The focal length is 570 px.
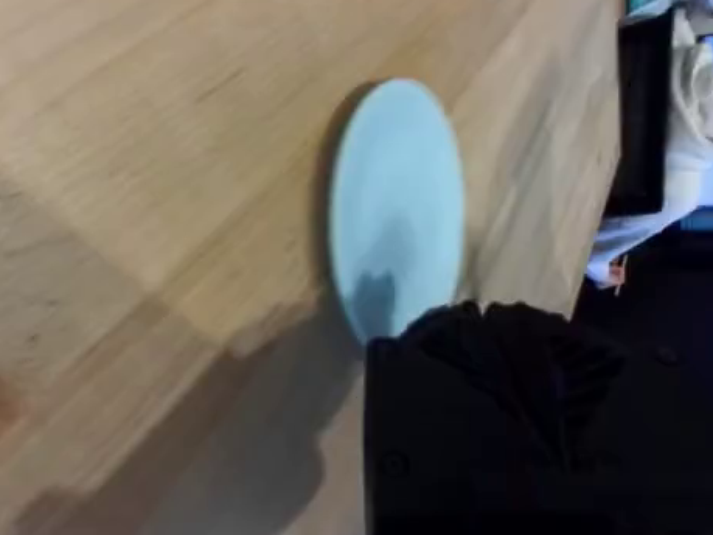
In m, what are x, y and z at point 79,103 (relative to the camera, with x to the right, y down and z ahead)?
(-0.058, -0.034, 0.118)

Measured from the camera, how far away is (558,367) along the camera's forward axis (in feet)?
0.520

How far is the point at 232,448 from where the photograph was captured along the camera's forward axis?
16.2 cm

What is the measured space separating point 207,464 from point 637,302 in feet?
7.101

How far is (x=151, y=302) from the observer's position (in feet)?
0.443

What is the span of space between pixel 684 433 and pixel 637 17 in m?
1.333

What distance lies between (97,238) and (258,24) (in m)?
0.080

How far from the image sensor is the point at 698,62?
3.740 ft

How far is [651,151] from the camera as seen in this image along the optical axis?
1145mm

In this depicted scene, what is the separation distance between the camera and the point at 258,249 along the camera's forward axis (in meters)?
0.167

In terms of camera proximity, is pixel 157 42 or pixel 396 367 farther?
pixel 396 367

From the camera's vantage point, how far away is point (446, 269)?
271 mm

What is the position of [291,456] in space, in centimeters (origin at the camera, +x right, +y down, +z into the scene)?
(-2.2, 6.2, 18.7)

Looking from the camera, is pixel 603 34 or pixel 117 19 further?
pixel 603 34

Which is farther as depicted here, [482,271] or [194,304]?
[482,271]

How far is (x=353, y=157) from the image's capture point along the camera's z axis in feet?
0.640

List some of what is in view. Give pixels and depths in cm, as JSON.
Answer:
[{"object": "pale blue plate", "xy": [396, 192], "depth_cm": 22.5}]

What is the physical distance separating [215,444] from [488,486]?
7.7 centimetres
